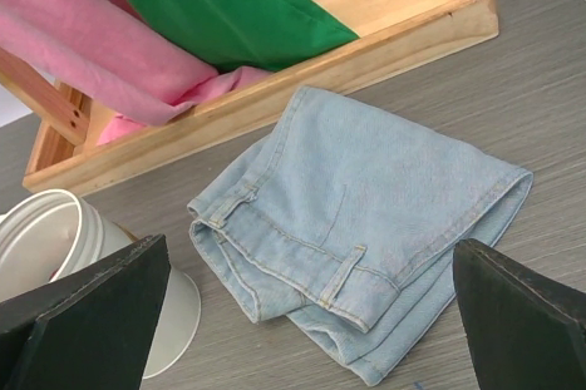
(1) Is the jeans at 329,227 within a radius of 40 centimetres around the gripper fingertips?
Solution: yes
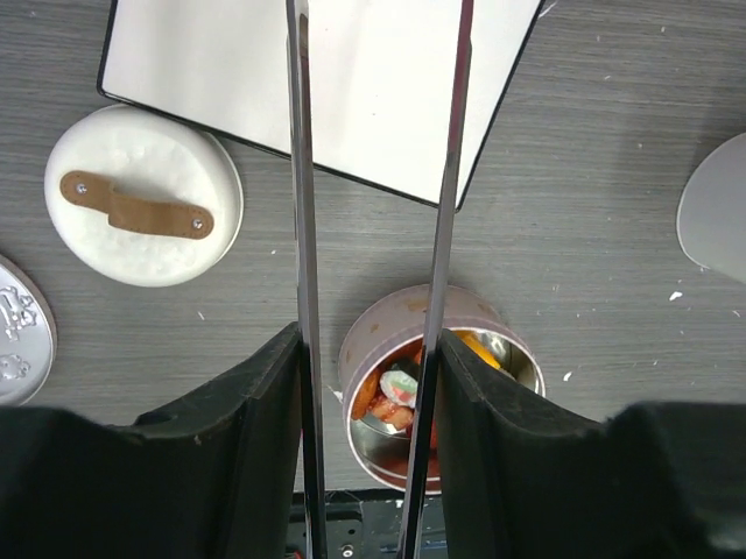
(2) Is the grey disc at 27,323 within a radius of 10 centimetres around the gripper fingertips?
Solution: no
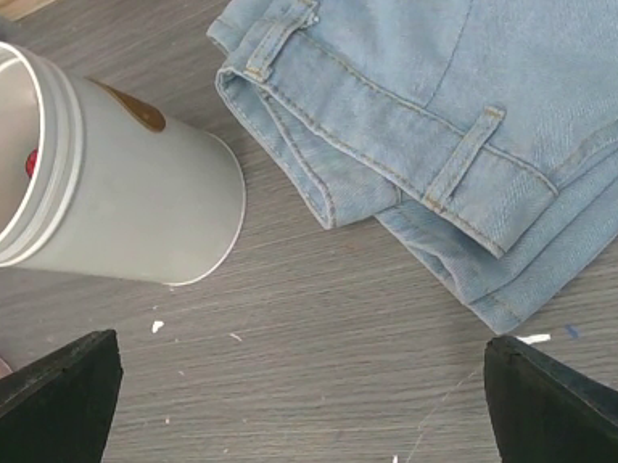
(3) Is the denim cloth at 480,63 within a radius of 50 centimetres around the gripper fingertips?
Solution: yes
